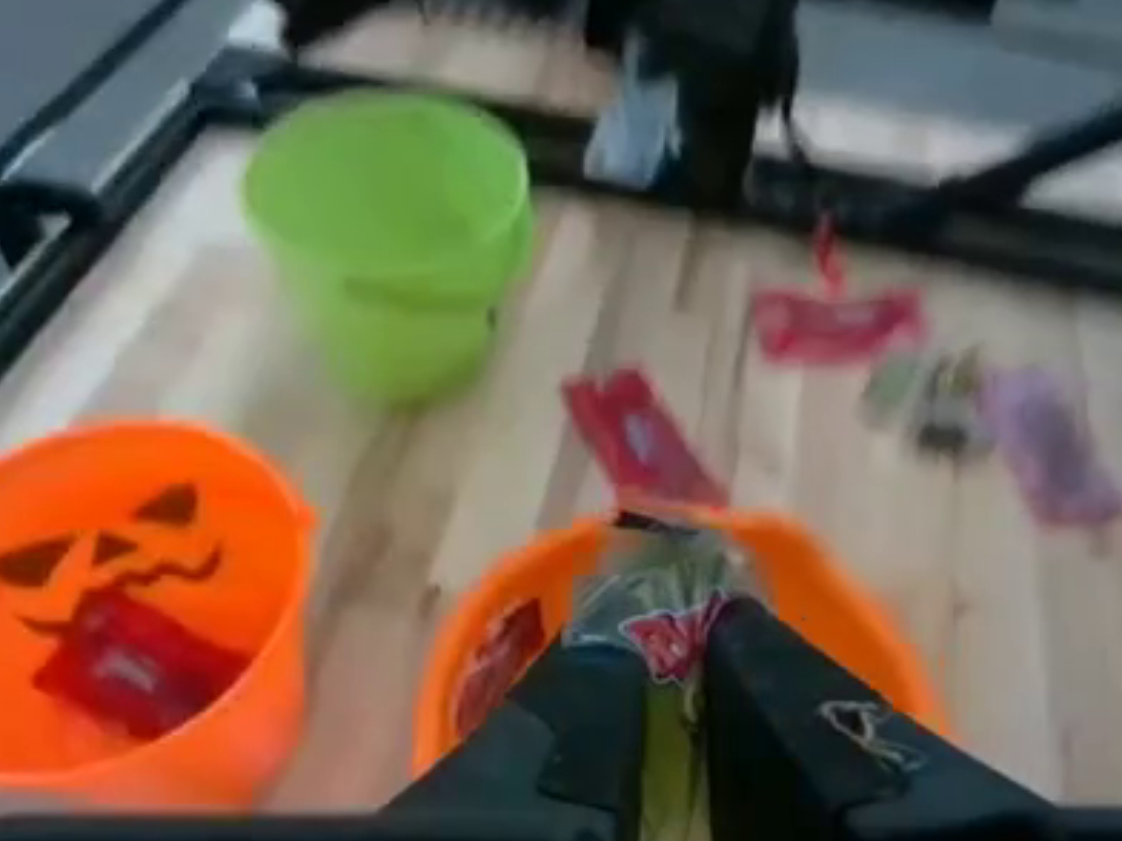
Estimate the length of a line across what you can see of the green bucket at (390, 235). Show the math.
Actual size: about 16.7 cm
Edges: (333, 94), (483, 358)
Apparent size = sqrt((483 - 333)^2 + (358 - 94)^2) = 304 px
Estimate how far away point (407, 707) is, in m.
0.42
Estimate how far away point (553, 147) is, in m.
0.67
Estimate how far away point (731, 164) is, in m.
0.62
